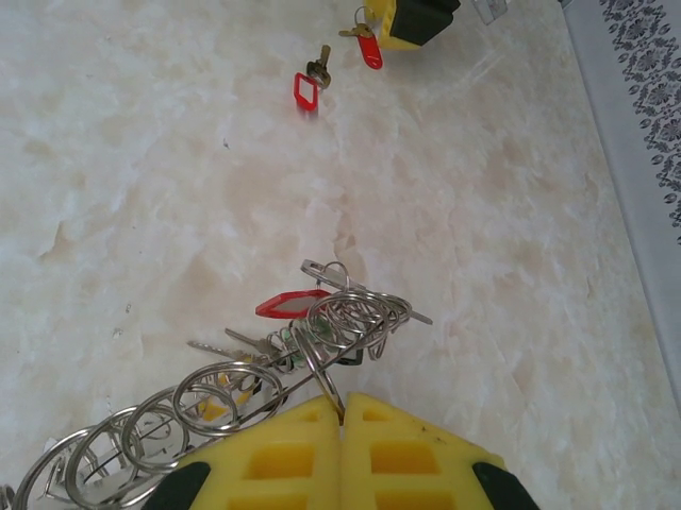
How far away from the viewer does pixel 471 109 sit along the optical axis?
47.3 centimetres

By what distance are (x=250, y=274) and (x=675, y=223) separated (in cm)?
56.3

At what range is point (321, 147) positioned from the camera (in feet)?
1.154

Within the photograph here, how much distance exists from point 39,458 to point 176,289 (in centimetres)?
10.8

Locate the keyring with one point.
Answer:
(351, 313)

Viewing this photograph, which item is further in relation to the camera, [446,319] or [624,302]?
[624,302]

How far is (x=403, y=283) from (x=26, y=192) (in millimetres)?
264

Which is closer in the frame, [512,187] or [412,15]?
[412,15]

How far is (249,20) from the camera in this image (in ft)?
1.178

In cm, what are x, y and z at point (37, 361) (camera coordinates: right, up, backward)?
(-15.8, -5.4, -21.6)

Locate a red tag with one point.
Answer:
(289, 305)

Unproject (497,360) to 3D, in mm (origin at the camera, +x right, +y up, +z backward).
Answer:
(139, -90, -369)

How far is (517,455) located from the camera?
346 mm

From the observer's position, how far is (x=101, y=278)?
243 millimetres

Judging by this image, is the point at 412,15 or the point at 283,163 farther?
the point at 412,15

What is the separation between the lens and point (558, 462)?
14.35 inches

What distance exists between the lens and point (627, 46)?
2.058ft

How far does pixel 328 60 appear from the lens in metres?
0.389

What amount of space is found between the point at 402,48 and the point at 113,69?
0.244m
